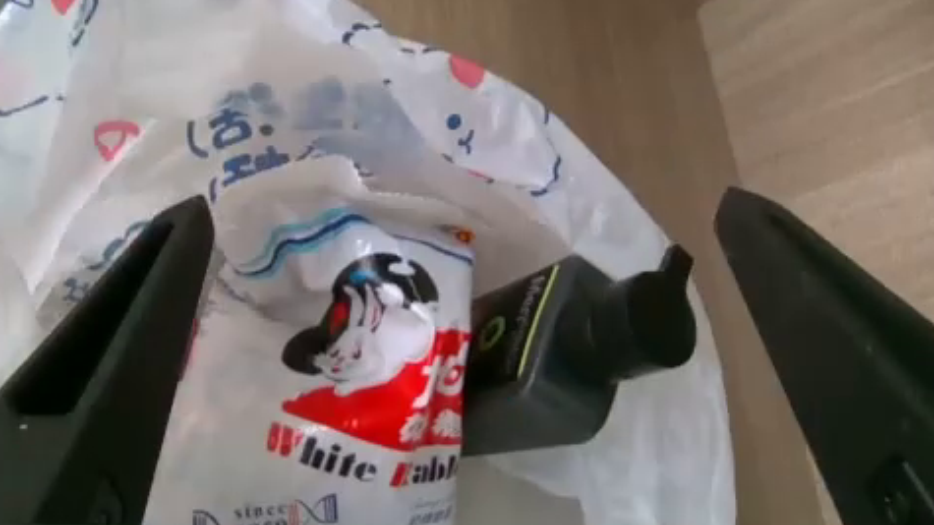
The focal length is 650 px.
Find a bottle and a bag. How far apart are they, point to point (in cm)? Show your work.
Bottle: at (577, 333), depth: about 21.8 cm
Bag: at (179, 69), depth: about 20.8 cm
Difference across the image: about 15.7 cm
Depth difference = 21.8 - 20.8 = 1.0 cm
Total distance = sqrt(difference across the image^2 + depth difference^2) = sqrt(15.7^2 + 1.0^2) = 15.7 cm
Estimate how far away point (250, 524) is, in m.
0.215
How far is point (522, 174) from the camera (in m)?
0.238
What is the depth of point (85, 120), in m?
0.182
